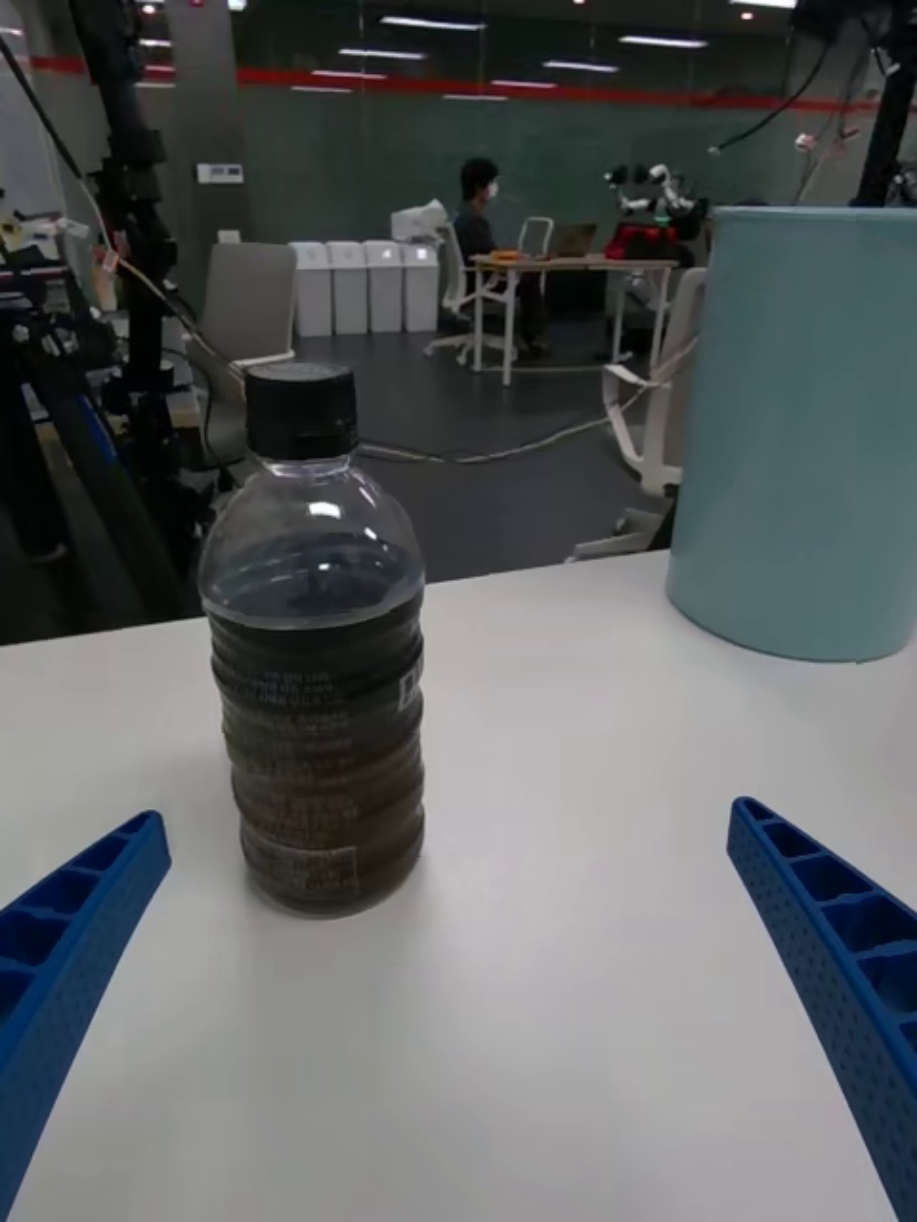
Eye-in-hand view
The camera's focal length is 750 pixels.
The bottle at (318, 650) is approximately 65 millimetres in width.
